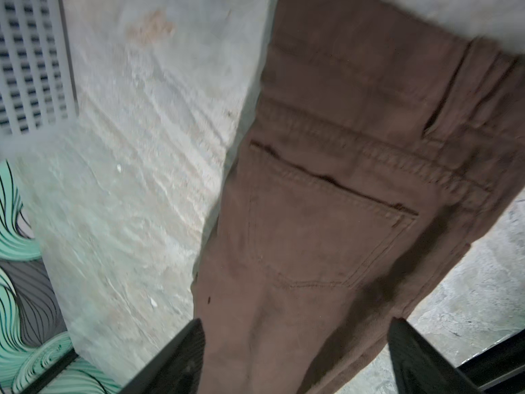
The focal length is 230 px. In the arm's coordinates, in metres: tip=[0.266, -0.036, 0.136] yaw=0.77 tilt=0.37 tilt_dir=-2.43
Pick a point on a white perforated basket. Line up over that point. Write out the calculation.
White perforated basket: pixel (29, 61)
Spot straight below the gripper: (339, 212)
Error right in the image ≈ -0.289 m
Error up in the image ≈ 0.103 m
Image right, in the arm's axes = (cos(yaw), sin(yaw)) = (cos(0.77), sin(0.77)) = (0.718, 0.696)
Image up, in the arm's axes = (-sin(yaw), cos(yaw)) = (-0.696, 0.718)
Move = error right × image right + error up × image up = -0.289 × (0.718, 0.696) + 0.103 × (-0.696, 0.718) = (-0.279, -0.127) m
Goal = tip + move = (0.266, -0.036) + (-0.279, -0.127) = (-0.013, -0.163) m
Length of the move = √((-0.279)² + (-0.127)²) = 0.307 m
Lined up before moving (within 0.02 m)? 0.307 ≥ 0.02, so no
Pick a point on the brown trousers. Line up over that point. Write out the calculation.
Brown trousers: pixel (407, 126)
Spot straight below the gripper: (339, 212)
Error right in the image ≈ 0.037 m
Error up in the image ≈ 0.064 m
Image right, in the arm's axes = (cos(yaw), sin(yaw)) = (cos(0.77), sin(0.77)) = (0.718, 0.696)
Image up, in the arm's axes = (-sin(yaw), cos(yaw)) = (-0.696, 0.718)
Move = error right × image right + error up × image up = 0.037 × (0.718, 0.696) + 0.064 × (-0.696, 0.718) = (-0.018, 0.072) m
Goal = tip + move = (0.266, -0.036) + (-0.018, 0.072) = (0.248, 0.036) m
Length of the move = √((-0.018)² + 0.072²) = 0.074 m
Lined up before moving (within 0.02 m)? 0.074 ≥ 0.02, so no
